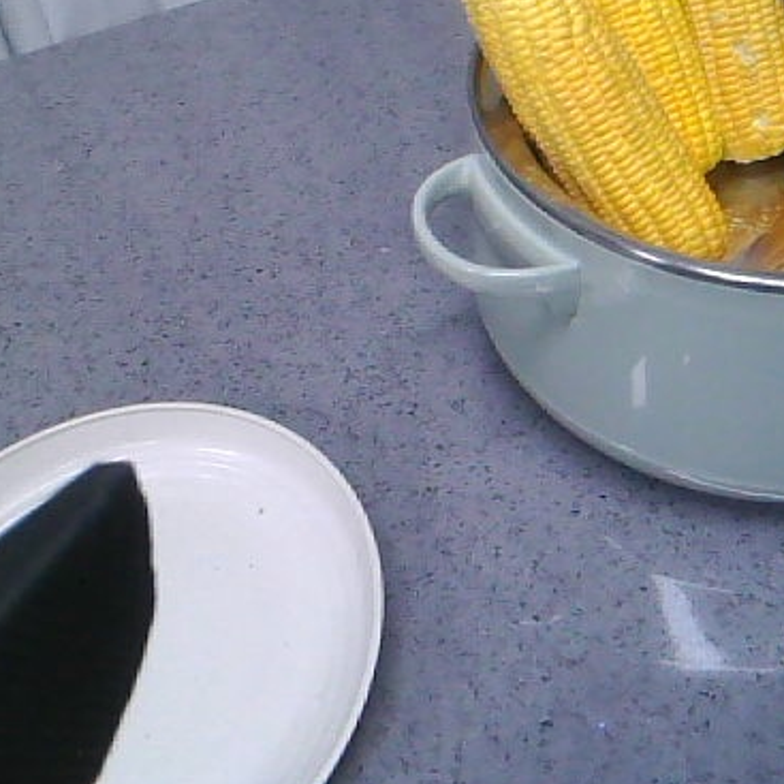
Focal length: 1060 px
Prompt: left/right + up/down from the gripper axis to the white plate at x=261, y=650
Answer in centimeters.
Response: left by 8 / down by 20

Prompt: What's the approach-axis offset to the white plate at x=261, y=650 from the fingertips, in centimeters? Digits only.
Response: 20

